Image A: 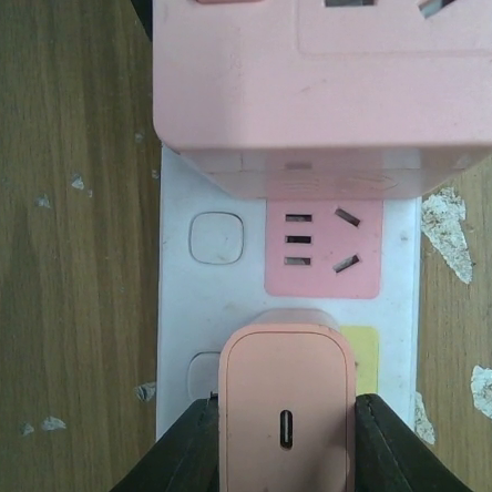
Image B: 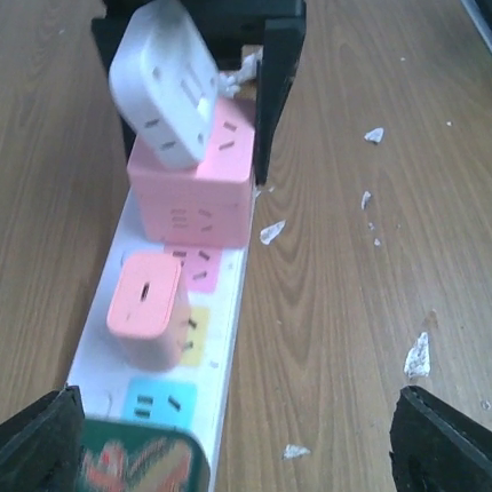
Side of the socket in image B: left.
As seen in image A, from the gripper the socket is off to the right.
